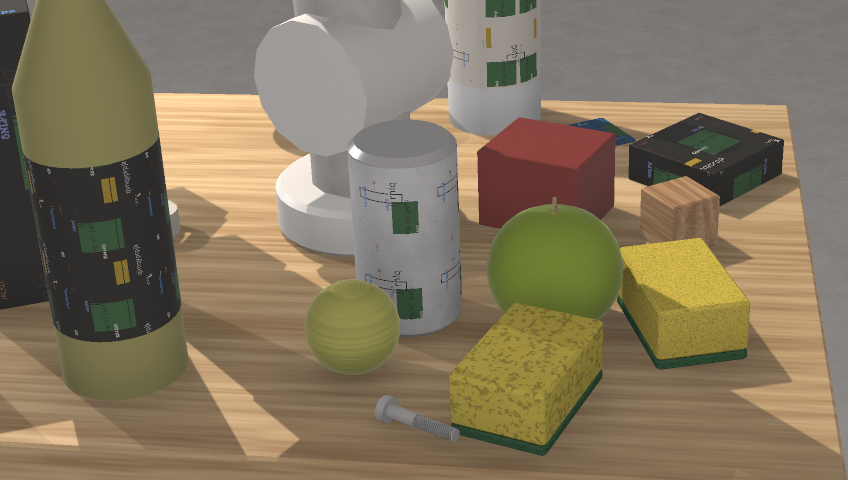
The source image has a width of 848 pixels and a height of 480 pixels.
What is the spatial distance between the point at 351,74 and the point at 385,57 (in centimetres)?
3.0

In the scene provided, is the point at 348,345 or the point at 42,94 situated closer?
the point at 42,94

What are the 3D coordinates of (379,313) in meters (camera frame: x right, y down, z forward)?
(-0.026, 0.043, 0.873)

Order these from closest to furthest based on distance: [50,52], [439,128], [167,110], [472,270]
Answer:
[50,52], [439,128], [472,270], [167,110]

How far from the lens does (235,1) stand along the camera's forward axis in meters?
3.558

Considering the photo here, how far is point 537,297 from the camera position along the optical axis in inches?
35.08

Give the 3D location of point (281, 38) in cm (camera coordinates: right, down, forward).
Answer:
(-9.4, -13.2, 99.1)

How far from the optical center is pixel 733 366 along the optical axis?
2.925 feet

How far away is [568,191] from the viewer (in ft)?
3.352

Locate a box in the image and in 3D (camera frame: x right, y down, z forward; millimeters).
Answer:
(708,156), at (205, -60, 1089)

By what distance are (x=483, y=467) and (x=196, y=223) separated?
367 mm

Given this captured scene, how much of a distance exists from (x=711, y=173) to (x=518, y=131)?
0.139 m

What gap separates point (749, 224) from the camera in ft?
3.459

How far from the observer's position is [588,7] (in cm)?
341.5

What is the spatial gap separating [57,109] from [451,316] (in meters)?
0.278

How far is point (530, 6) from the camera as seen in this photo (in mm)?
1176

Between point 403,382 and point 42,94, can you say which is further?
point 403,382

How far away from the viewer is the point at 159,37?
10.995 ft
